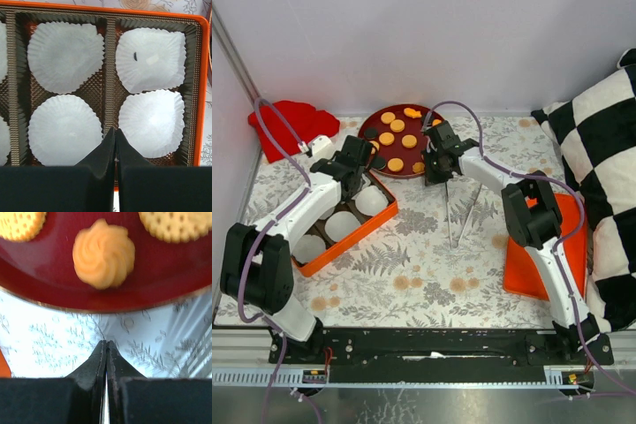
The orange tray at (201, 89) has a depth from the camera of 0.216 m.
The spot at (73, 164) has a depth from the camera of 0.255 m.
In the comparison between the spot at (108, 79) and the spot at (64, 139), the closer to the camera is the spot at (108, 79).
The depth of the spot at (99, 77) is 0.251 m.
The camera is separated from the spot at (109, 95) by 0.216 m.
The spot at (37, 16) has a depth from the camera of 0.214 m.
